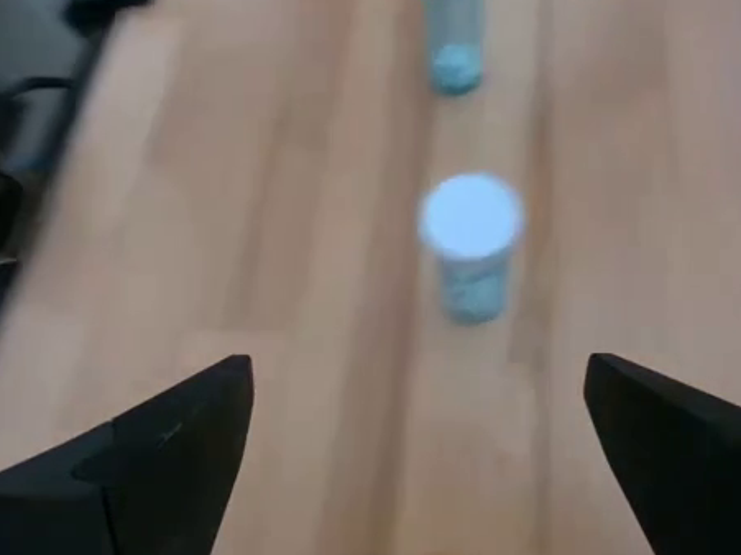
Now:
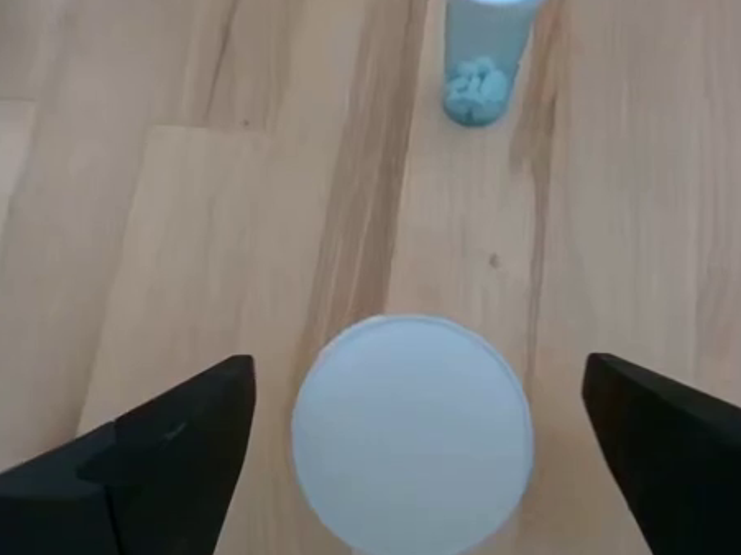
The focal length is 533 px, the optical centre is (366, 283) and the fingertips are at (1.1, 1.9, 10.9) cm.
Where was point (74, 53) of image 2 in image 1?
[123, 265]
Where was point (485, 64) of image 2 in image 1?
[479, 271]
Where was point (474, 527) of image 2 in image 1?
out of view
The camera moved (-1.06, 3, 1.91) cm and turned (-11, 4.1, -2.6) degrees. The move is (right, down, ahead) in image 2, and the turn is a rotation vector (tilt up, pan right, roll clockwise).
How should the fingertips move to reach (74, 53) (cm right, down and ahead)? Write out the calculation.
Match in image 1: (123, 265)
Lens distortion: small
With the camera's turn undone = (123, 265) rotated by (11, -4.1, 2.6) degrees = (71, 145)
Parallax in y = 145 - 53 = 92 px
Pixels from centre = 145 - 283 = -138 px
Depth = (focal length · move down - pixels from centre · move ahead) / parallax = (533 · 3 - (-138) · 1.91) / 92 = (1599 - (-263.58)) / 92 = 1862.58 / 92 = 20.2 cm
Right of the camera ≈ -11.2 cm
Down from the camera ≈ -8.9 cm
Offset = (right, down, depth) - fingertips = (-11.2, -8.9, 20.2) - (1.1, 1.9, 10.9) = (-12.3, -10.8, 9.3) cm
Between the fingers? no
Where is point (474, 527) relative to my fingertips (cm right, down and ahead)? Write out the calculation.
Match in image 1: out of view, so can't triangulate
Depth by eye ≈ 9.3 cm
Right of the camera = (x - centre x) · depth / focal length = (474 - 366) · 9.3 / 533 = 1.9 cm
Down from the camera = (y - centre y) · depth / focal length = (527 - 283) · 9.3 / 533 = 4.3 cm
Offset = (right, down, depth) - fingertips = (1.9, 4.3, 9.3) - (1.1, 1.9, 10.9) = (0.8, 2.4, -1.6) cm
Between the fingers? maybe
